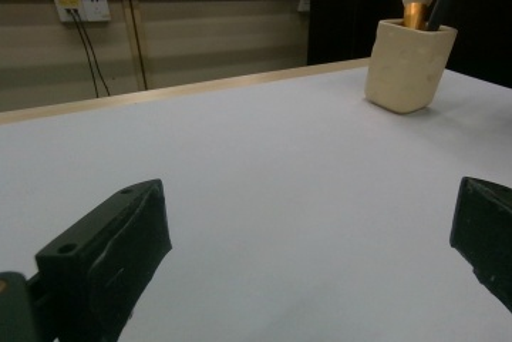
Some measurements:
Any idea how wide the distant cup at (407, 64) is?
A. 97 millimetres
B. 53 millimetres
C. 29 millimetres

A

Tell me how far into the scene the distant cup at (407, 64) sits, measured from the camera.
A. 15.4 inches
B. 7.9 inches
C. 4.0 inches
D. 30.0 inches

A

